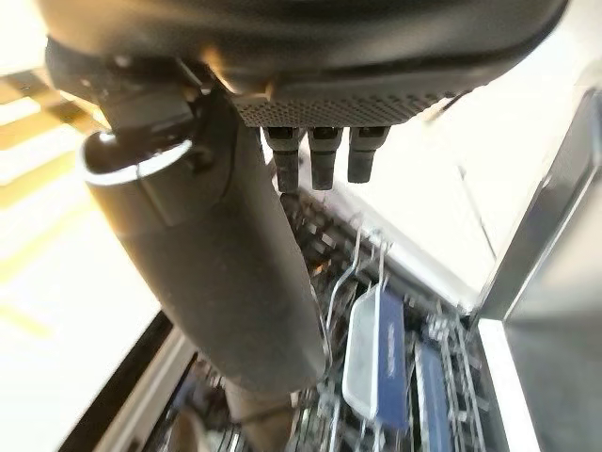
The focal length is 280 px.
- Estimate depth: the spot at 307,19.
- 4.1 cm
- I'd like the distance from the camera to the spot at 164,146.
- 4.7 cm
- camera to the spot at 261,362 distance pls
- 7.5 cm
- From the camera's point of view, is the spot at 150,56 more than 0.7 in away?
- Yes
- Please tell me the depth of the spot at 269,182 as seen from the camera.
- 6.3 cm
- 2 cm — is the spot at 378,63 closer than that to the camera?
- No
